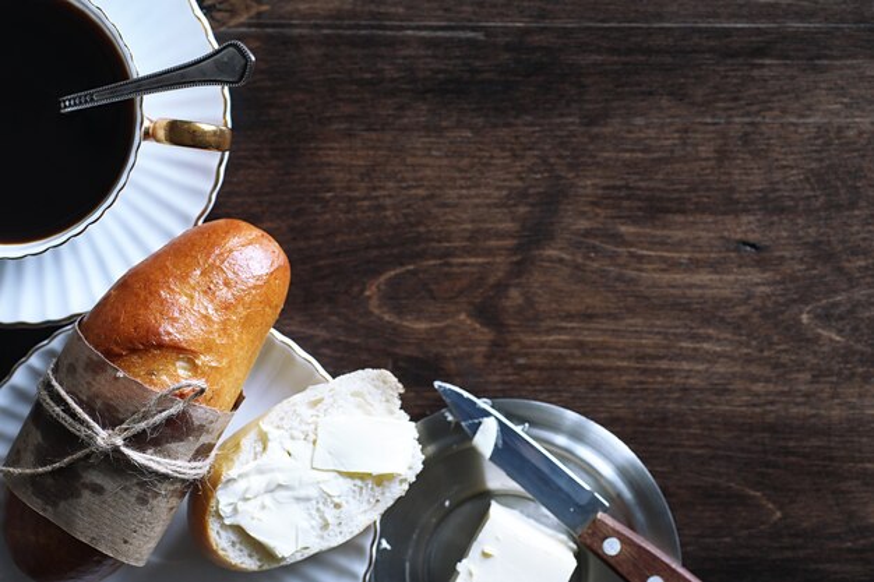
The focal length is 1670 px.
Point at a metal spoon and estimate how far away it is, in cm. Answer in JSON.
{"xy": [173, 78], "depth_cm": 56.0}
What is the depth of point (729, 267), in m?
0.653
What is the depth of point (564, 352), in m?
0.649
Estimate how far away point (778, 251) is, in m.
0.654
